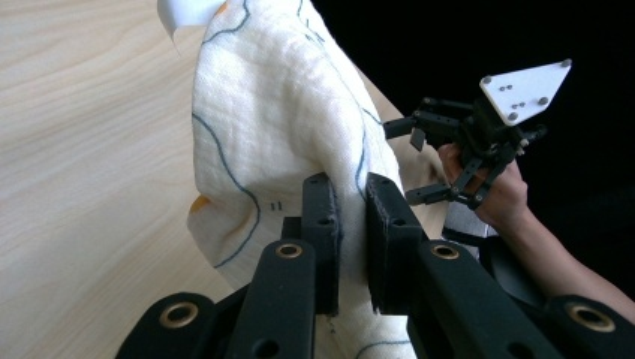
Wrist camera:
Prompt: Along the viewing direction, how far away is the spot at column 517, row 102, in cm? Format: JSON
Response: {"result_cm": 29.1}

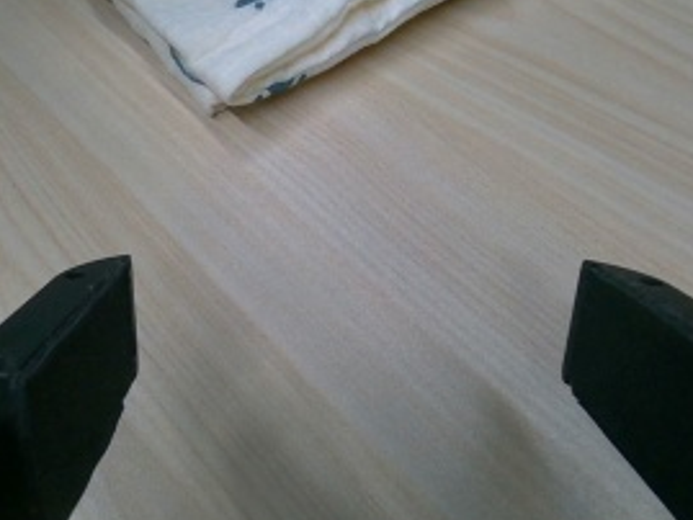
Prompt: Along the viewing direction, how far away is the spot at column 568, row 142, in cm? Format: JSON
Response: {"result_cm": 15.8}

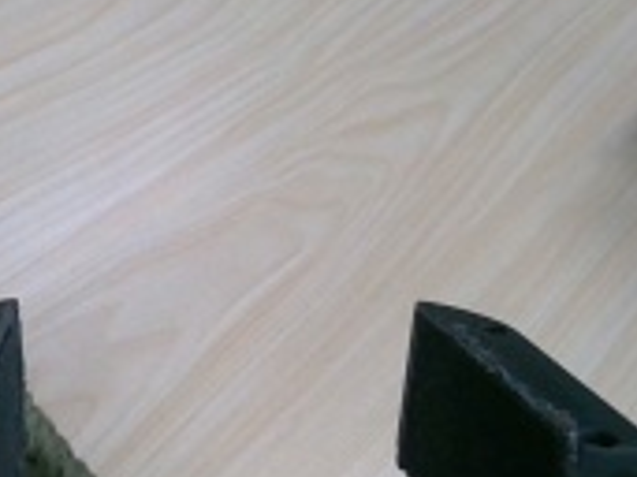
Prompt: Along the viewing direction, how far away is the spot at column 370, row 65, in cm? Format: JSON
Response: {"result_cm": 41.6}

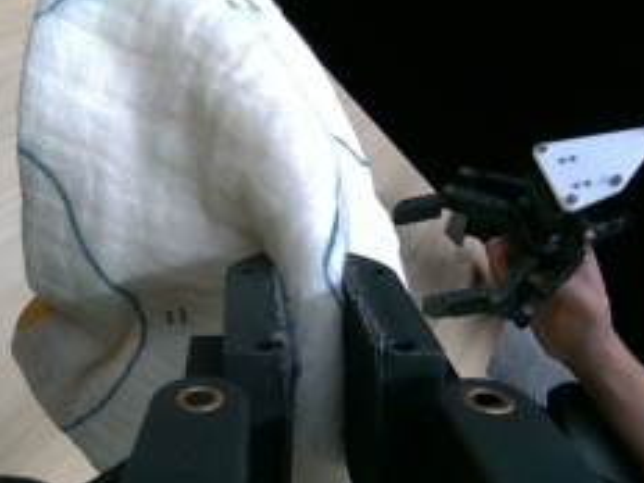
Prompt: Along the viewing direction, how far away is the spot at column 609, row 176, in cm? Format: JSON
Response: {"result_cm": 41.5}

